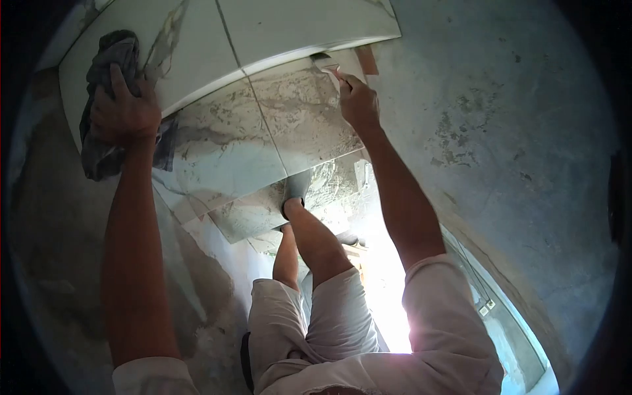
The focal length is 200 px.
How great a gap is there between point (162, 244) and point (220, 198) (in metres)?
0.22

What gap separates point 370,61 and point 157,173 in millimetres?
627

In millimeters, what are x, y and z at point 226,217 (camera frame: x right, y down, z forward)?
(-377, 66, 797)

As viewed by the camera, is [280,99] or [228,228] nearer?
[280,99]

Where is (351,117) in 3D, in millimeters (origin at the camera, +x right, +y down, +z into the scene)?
(64, -150, 335)

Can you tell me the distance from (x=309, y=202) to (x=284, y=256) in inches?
10.66

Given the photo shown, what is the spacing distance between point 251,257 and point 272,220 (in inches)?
14.01

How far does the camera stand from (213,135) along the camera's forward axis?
0.44m

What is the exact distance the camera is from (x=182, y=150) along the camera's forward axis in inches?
17.00

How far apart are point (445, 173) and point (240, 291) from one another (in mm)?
807

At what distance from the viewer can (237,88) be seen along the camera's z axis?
1.321 ft

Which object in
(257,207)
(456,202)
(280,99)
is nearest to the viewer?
(456,202)

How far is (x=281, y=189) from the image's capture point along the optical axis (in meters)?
0.80

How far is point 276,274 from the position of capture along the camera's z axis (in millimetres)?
798

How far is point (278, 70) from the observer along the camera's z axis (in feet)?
1.33

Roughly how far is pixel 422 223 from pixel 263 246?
1.08 m

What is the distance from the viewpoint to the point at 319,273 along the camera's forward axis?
43.9 centimetres

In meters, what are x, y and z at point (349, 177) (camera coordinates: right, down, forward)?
(0.148, -0.106, 0.872)

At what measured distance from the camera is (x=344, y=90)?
33.9 cm

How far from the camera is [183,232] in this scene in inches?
21.02

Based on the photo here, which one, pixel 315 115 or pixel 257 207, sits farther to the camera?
pixel 257 207

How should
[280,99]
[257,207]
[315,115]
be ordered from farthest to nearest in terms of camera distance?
1. [257,207]
2. [315,115]
3. [280,99]
